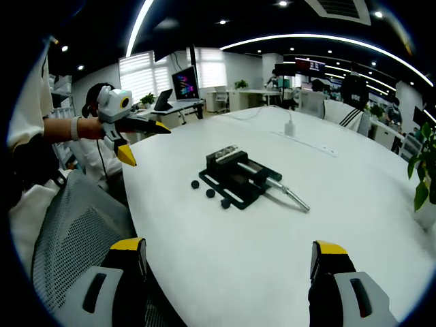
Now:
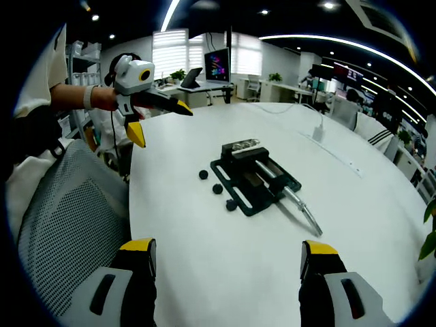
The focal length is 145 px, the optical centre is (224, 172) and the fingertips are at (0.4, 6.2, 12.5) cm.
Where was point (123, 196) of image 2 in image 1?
[126, 218]
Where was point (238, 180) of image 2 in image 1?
[226, 183]
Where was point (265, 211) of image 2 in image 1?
[255, 202]
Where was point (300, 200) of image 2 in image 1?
[282, 185]
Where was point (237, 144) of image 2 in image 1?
[219, 152]
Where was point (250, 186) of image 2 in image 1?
[237, 185]
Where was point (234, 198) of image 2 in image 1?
[226, 197]
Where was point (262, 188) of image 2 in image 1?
[248, 184]
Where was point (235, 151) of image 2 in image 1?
[218, 158]
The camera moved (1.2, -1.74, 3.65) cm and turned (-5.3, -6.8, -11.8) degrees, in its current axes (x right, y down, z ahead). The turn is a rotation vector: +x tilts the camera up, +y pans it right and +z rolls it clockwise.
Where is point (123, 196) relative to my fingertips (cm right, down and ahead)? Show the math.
Match in image 1: (126, 218)
Lens distortion: too large to triangulate
Depth by eye ≈ 24.7 cm
Right of the camera ≈ -21.2 cm
Down from the camera ≈ 5.0 cm
From the fingertips = (right, down, depth) − fingertips = (-21.2, 5.0, 24.7) − (0.4, 6.2, 12.5) = (-21.6, -1.2, 12.2) cm
If I closed now, would that point be between the fingertips? no
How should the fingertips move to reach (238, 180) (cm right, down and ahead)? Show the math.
Match in image 1: (226, 183)
Lens distortion: small
Corrected for the turn = (226, 183) rotated by (5.3, 6.8, 11.8) degrees = (242, 172)
Shift in y = 172 − 180 = -8 px, too small to triangulate
Depth by eye ≈ 26.6 cm
Right of the camera = (x − centre x) × depth / focal length = (238 − 224) × 26.6 / 145 = 2.6 cm
Down from the camera = (y − centre y) × depth / focal length = (180 − 172) × 26.6 / 145 = 1.5 cm
From the fingertips = (right, down, depth) − fingertips = (2.6, 1.5, 26.6) − (0.4, 6.2, 12.5) = (2.2, -4.7, 14.1) cm
If I closed now, would that point be between the fingertips? no
